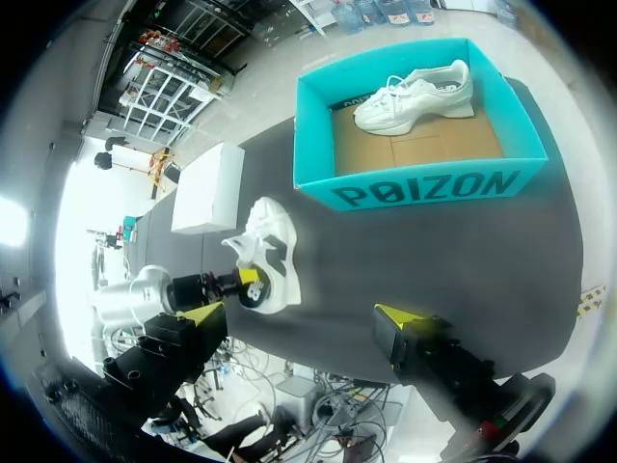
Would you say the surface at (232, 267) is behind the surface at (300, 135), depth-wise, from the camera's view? yes
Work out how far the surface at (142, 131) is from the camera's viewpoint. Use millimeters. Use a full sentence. From the viewpoint of this photo, the surface at (142, 131) is 3270 millimetres away.
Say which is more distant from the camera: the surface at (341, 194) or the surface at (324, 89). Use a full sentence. Of the surface at (341, 194) and the surface at (324, 89), the more remote from the camera is the surface at (324, 89).
